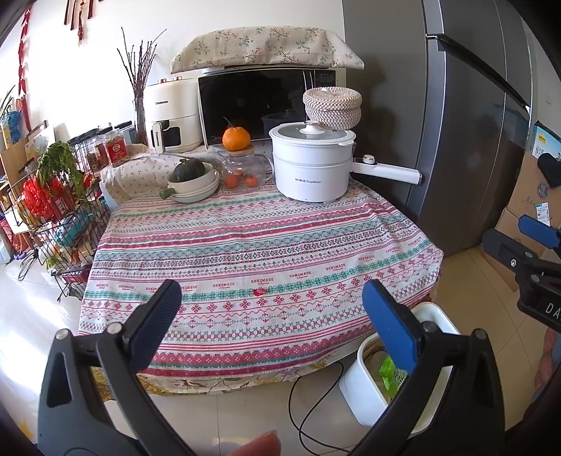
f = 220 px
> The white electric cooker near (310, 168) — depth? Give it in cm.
49.4 cm.
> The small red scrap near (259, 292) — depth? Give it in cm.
35.3 cm.
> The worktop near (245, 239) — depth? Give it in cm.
47.1 cm.
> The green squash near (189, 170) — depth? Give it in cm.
58.9 cm.
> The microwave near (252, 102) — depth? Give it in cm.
59.5 cm.
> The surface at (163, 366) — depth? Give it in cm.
24.0 cm.
